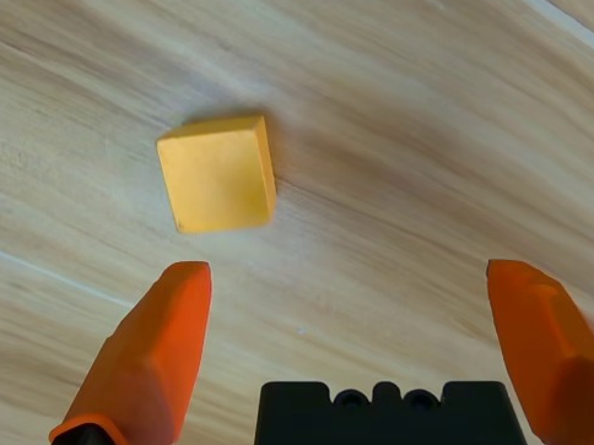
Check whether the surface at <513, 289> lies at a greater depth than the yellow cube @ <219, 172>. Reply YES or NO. NO
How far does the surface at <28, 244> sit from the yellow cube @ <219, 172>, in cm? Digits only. 12.0
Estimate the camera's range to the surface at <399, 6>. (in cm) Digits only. 20.6
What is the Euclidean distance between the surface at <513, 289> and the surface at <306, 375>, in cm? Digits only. 16.7
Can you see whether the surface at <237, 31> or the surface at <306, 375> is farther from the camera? surface at <306, 375>
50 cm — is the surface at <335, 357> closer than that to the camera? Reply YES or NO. YES
